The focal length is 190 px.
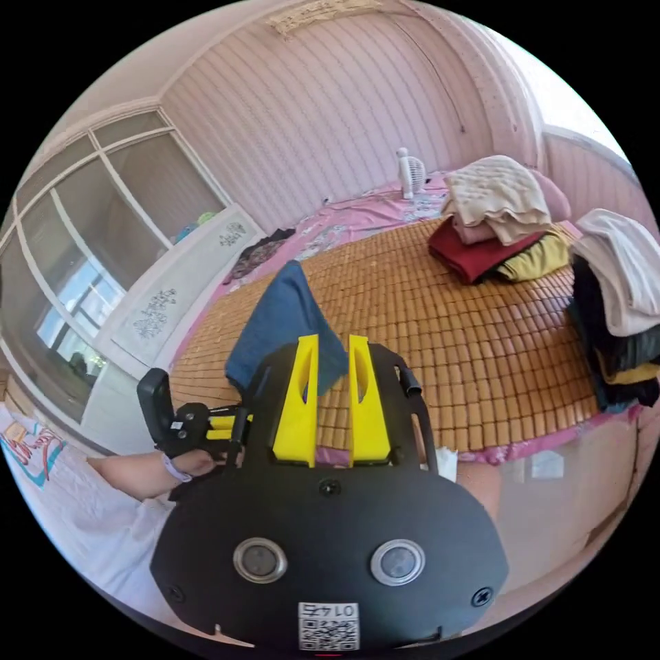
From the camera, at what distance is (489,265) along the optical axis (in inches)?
13.04

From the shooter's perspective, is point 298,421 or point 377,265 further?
point 377,265

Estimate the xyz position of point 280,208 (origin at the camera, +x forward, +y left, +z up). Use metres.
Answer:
(1.753, 0.544, 1.352)

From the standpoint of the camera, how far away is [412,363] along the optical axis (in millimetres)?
353

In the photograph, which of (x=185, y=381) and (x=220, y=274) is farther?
(x=220, y=274)

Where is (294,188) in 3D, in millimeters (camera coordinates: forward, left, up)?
(1567, 364, 1455)

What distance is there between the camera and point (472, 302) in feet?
1.180

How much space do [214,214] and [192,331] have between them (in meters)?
1.293

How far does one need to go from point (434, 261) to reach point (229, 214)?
201.9 cm

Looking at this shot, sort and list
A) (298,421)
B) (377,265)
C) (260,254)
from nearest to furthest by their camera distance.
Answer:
(298,421) < (377,265) < (260,254)

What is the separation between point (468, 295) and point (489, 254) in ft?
0.368

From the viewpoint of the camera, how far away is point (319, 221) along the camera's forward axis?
53.37 inches

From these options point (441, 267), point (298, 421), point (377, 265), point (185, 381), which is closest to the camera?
point (298, 421)

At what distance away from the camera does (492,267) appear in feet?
1.111

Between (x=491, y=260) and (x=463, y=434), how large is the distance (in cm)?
37.1

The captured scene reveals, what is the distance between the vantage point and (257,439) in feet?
0.198

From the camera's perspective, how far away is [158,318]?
99.6cm

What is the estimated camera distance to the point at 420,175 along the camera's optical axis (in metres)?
0.804

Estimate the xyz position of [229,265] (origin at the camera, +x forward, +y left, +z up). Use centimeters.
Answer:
(154.2, 91.8, 63.5)

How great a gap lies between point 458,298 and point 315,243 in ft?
2.948

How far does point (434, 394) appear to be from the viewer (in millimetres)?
298

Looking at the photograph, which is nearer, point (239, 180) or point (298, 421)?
point (298, 421)

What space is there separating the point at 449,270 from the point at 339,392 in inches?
16.83
